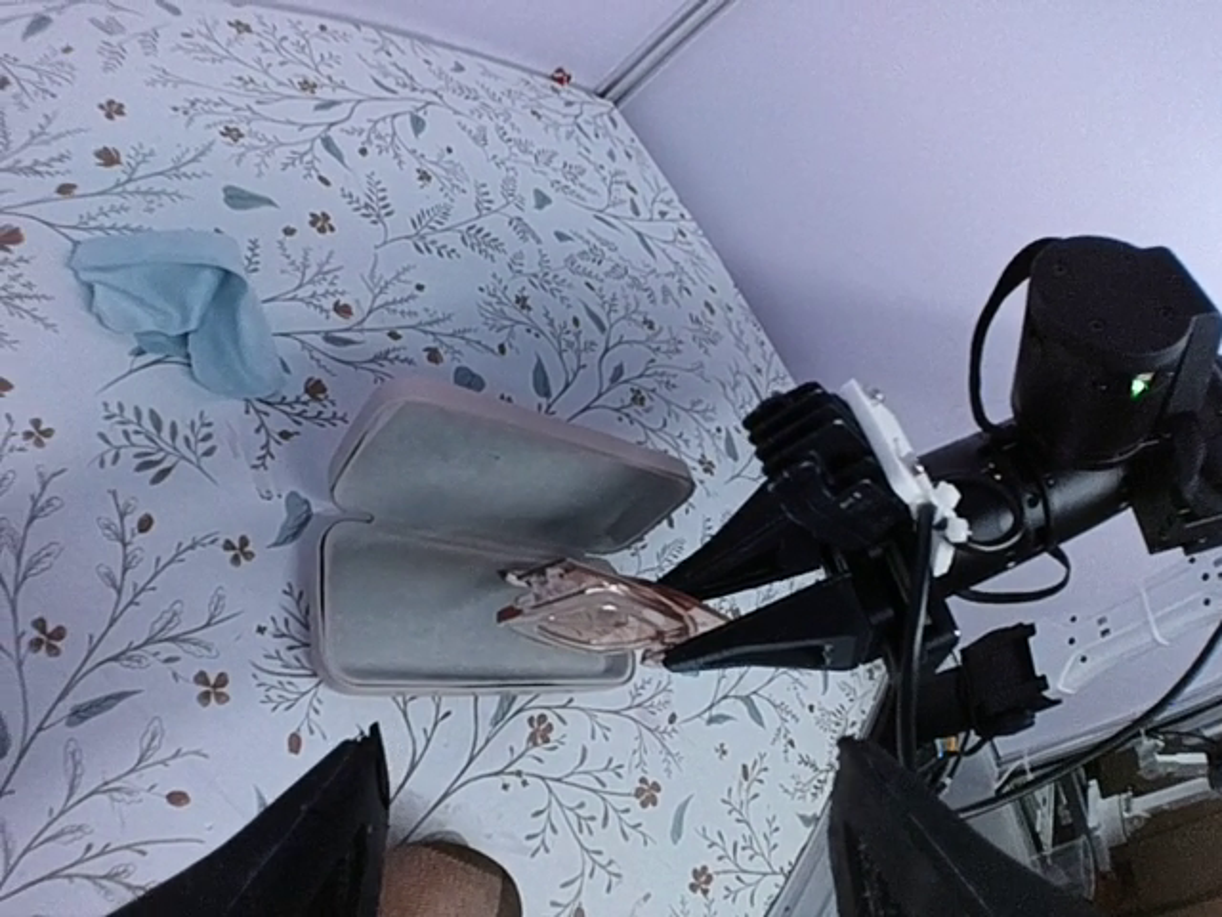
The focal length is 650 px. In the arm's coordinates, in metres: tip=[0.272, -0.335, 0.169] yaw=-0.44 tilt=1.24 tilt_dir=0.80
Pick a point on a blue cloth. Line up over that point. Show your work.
Blue cloth: at (176, 291)
Spot straight below the gripper: (288, 804)
Gap right in the image ≈ -0.109 m
Gap up in the image ≈ 0.175 m
Image right, in the arm's axes = (cos(yaw), sin(yaw)) = (cos(-0.44), sin(-0.44)) = (0.905, -0.426)
Image up, in the arm's axes = (-sin(yaw), cos(yaw)) = (0.426, 0.905)
Move = gap right × image right + gap up × image up = -0.109 × (0.905, -0.426) + 0.175 × (0.426, 0.905) = (-0.024, 0.205) m
Goal = tip + move = (0.272, -0.335) + (-0.024, 0.205) = (0.248, -0.130) m
Distance to move = √((-0.024)² + 0.205²) = 0.206 m
Lined up to begin with (within 0.02 m)? 0.206 ≥ 0.02, so no
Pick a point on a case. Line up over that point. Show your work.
Case: at (464, 486)
Spot straight below the gripper: (288, 804)
Gap right in the image ≈ 0.033 m
Gap up in the image ≈ 0.134 m
Image right, in the arm's axes = (cos(yaw), sin(yaw)) = (cos(-0.44), sin(-0.44)) = (0.905, -0.426)
Image up, in the arm's axes = (-sin(yaw), cos(yaw)) = (0.426, 0.905)
Move = gap right × image right + gap up × image up = 0.033 × (0.905, -0.426) + 0.134 × (0.426, 0.905) = (0.087, 0.107) m
Goal = tip + move = (0.272, -0.335) + (0.087, 0.107) = (0.359, -0.228) m
Distance to move = √(0.087² + 0.107²) = 0.138 m
Lined up to begin with (within 0.02 m)? 0.138 ≥ 0.02, so no
